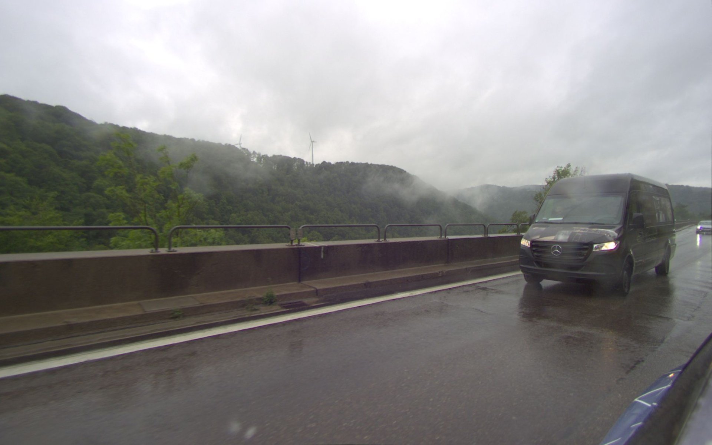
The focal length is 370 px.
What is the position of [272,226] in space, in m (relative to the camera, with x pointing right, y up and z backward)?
(-1.55, -0.15, -7.20)

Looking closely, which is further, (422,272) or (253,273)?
(422,272)

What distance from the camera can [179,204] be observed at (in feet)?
35.0

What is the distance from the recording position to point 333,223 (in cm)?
811

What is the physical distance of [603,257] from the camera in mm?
7040

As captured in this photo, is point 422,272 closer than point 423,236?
Yes

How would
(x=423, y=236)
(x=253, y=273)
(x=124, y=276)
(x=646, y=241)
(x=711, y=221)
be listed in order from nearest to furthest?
(x=124, y=276) < (x=253, y=273) < (x=646, y=241) < (x=423, y=236) < (x=711, y=221)

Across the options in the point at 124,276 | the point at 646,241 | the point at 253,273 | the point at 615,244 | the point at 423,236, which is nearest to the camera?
the point at 124,276

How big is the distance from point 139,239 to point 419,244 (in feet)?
25.4

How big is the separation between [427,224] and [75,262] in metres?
7.82

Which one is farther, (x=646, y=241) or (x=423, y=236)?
(x=423, y=236)

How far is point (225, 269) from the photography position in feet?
21.2

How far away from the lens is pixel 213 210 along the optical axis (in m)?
10.8

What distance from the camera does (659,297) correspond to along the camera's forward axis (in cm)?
702

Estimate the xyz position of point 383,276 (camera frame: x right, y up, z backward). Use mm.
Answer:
(738, -1260, -8286)

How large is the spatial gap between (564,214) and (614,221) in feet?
5.71

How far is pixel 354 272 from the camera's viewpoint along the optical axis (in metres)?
8.37

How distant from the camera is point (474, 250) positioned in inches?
452

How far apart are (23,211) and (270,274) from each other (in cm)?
3307

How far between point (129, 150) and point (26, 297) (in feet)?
22.0

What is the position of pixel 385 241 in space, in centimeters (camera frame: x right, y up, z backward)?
(83, -55, -897)

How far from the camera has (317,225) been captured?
312 inches

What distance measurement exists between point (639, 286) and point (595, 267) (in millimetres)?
1999
